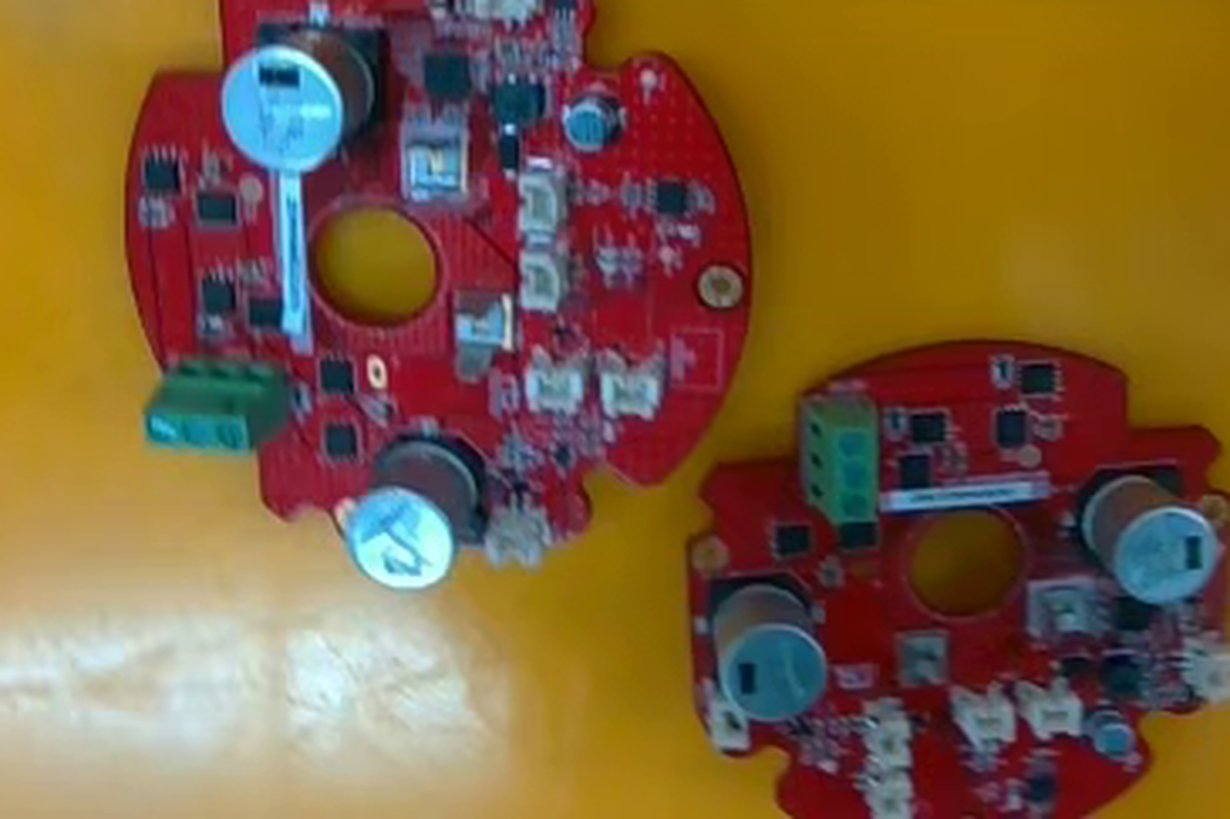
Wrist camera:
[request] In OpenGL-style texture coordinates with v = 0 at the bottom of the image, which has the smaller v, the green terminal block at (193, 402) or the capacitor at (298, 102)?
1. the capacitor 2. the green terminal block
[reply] 2.
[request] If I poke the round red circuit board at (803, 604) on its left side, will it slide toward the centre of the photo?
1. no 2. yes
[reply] 1.
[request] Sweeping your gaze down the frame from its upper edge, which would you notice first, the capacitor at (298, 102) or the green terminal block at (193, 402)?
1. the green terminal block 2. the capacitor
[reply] 2.
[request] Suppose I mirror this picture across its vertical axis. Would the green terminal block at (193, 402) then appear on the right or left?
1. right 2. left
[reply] 1.
